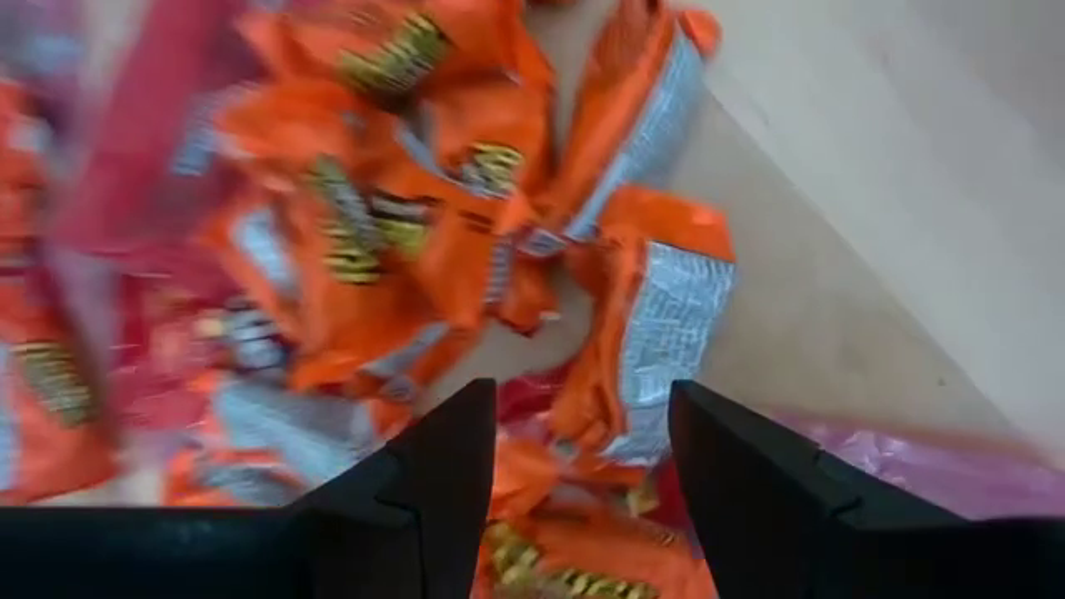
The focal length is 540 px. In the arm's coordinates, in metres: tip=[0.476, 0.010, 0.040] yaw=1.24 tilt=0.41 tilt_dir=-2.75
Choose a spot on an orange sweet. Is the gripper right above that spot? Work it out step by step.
Orange sweet: pixel (641, 341)
Going straight down, the gripper lands at: (603, 378)
Offset right in the picture ≈ 0.009 m
Offset up in the picture ≈ 0.008 m
Picture right, in the arm's axes = (cos(yaw), sin(yaw)) = (cos(1.24), sin(1.24)) = (0.325, 0.946)
Picture up, in the arm's axes = (-sin(yaw), cos(yaw)) = (-0.946, 0.325)
Move = offset right * picture right + offset up * picture up = 0.009 * (0.325, 0.946) + 0.008 * (-0.946, 0.325) = (-0.005, 0.011) m
New position = tip + move = (0.476, 0.010) + (-0.005, 0.011) = (0.471, 0.021) m
Length of the move = sqrt((-0.005)^2 + 0.011^2) = 0.012 m
Lined up (within 0.02 m)? 0.012 < 0.02, so yes
